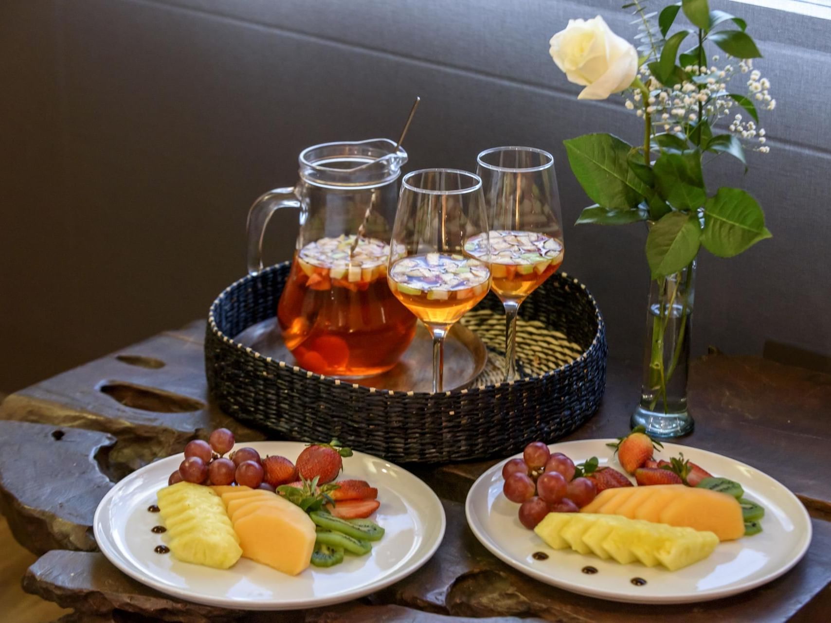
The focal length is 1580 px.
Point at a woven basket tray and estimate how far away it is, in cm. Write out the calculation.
Position in the image: (418, 415)
Edge pixels: (208, 382), (604, 379)
Size in the image = sqrt((604 - 208)^2 + (382 - 379)^2) = 396 px
Real size ≈ 36.7 cm
Distance from the camera = focal length * real size / size in the image = 1580 * 36.7 / 396 = 146.4 cm
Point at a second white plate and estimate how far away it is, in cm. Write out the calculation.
Position in the image: (262, 580)
Edge pixels: (98, 546), (442, 536)
Size in the image = sqrt((442 - 98)^2 + (546 - 536)^2) = 344 px
Real size ≈ 28.1 cm
Distance from the camera = focal length * real size / size in the image = 1580 * 28.1 / 344 = 129.1 cm
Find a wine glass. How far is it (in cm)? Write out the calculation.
Position in the image: (518, 228)
Edge pixels: (514, 378), (520, 147)
Size in the image = sqrt((520 - 514)^2 + (378 - 147)^2) = 231 px
Real size ≈ 21.2 cm
Distance from the camera = focal length * real size / size in the image = 1580 * 21.2 / 231 = 145.0 cm
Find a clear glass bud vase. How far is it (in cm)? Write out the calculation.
Position in the image: (666, 356)
Edge pixels: (660, 436), (675, 273)
Size in the image = sqrt((675 - 660)^2 + (436 - 273)^2) = 164 px
Real size ≈ 15.1 cm
Distance from the camera = focal length * real size / size in the image = 1580 * 15.1 / 164 = 145.5 cm
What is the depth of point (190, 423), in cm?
152.6
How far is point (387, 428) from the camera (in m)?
1.421
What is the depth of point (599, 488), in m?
1.341
